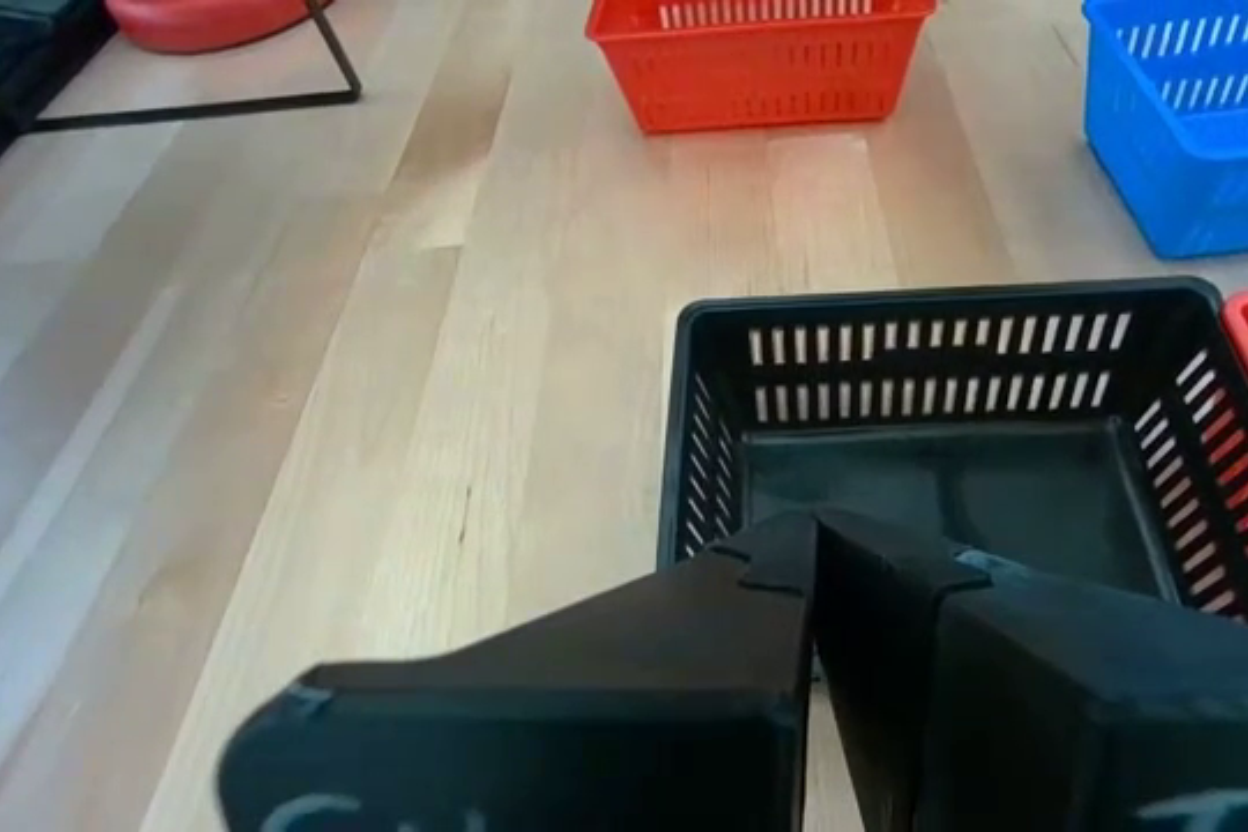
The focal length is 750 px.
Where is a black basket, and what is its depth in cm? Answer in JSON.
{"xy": [1031, 419], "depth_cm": 26.5}
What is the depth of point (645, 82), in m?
0.372
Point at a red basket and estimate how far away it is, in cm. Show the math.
Location: (722, 61)
Opposite edges: (611, 65), (907, 65)
Size in the image = 907 - 611 = 296 px
Physical size ≈ 14.4 cm
Depth = focal length · physical size / size in the image = 750 · 14.4 / 296 = 36.5 cm
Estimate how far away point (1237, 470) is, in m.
0.202
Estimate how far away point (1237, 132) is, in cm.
36.4
